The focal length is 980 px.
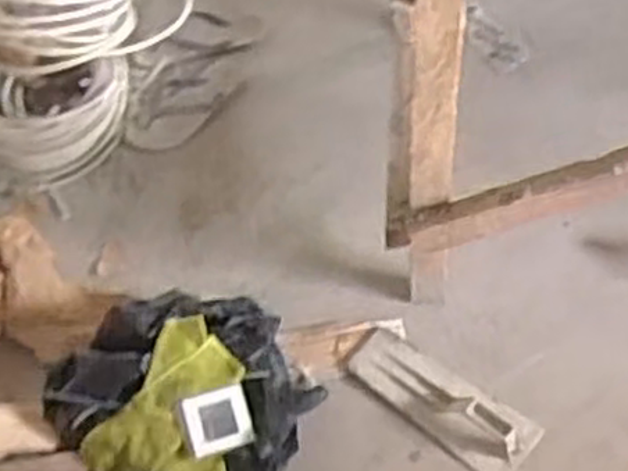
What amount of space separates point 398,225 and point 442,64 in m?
0.299

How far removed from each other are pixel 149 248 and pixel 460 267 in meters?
0.534

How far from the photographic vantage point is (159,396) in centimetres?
141.1

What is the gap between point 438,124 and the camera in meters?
1.316

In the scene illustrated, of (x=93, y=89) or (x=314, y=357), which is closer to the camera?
(x=314, y=357)

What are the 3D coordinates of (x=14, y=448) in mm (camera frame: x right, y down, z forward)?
(-432, 308, 1415)

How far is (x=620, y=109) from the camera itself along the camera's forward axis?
180.4 cm

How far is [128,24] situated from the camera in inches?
73.86

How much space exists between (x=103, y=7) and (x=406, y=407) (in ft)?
3.113

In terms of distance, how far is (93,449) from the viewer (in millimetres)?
1414

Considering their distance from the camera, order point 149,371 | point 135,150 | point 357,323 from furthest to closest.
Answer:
1. point 135,150
2. point 357,323
3. point 149,371

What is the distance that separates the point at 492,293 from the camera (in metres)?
1.569

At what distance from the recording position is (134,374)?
1413 mm

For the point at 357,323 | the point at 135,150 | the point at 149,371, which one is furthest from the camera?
the point at 135,150

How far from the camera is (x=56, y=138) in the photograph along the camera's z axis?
176.7 centimetres

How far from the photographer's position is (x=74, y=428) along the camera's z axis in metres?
1.425

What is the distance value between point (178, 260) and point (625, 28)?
950 millimetres

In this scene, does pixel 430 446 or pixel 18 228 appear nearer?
pixel 430 446

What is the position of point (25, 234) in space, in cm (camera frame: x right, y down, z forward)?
(-48.2, 0.0, 167.0)

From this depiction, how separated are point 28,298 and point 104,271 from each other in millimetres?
130

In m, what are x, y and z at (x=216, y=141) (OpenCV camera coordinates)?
(-0.179, -0.171, 1.836)

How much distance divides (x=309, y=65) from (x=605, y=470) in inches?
37.02

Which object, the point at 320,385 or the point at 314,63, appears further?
the point at 314,63
